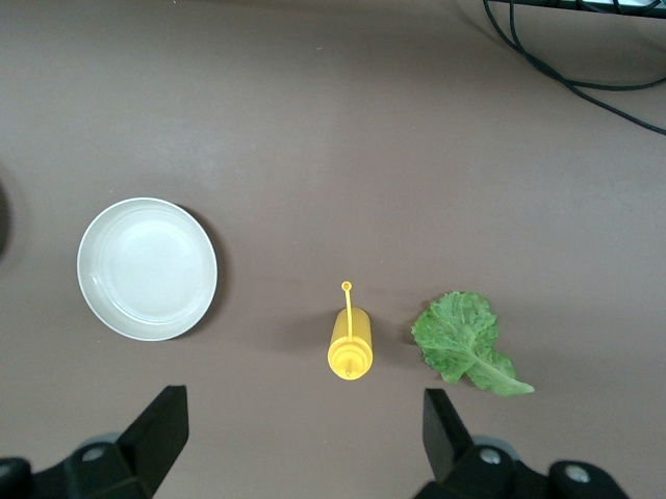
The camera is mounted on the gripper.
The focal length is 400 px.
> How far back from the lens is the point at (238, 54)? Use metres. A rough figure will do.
0.54 m
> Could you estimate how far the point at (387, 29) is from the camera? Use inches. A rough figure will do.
21 in
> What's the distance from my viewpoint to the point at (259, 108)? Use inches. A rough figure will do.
21 in
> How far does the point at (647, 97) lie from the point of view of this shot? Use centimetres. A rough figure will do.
51 cm
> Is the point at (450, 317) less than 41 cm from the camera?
no
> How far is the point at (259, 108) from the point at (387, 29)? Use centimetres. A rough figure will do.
20 cm
